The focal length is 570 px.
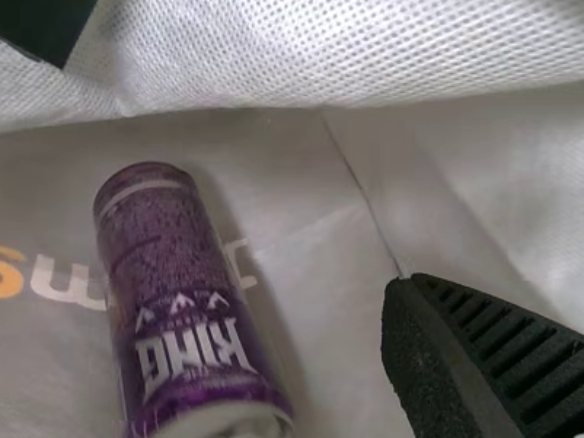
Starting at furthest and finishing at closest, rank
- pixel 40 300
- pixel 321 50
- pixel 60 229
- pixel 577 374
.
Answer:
pixel 60 229, pixel 40 300, pixel 321 50, pixel 577 374

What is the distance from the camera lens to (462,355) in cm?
8.9

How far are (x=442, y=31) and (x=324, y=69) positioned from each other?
0.021 m

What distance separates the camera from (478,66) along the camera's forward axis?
0.320ft

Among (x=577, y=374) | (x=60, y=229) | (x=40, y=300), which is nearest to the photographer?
(x=577, y=374)

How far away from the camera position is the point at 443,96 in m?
0.106

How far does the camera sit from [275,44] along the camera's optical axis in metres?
0.107

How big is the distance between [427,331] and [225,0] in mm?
69

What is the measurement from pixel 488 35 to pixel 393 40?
0.048 ft

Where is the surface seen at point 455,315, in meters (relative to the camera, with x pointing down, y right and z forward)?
(0.017, 0.028, 0.100)

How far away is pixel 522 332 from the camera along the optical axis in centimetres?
9.2

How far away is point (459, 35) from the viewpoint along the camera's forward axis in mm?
95

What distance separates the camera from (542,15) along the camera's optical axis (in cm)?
8.9

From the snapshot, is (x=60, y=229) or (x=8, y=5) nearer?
(x=8, y=5)

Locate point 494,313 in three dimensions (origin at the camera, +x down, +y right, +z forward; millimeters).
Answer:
(16, 33, 98)

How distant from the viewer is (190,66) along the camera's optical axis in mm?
117

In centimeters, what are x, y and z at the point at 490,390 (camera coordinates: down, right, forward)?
(2.4, 2.7, 8.1)

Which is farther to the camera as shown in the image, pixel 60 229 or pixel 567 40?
pixel 60 229

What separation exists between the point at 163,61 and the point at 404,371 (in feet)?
0.255

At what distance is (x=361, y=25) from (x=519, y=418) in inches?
2.58

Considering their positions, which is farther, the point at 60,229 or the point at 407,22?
the point at 60,229

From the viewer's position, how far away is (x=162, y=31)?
0.374ft
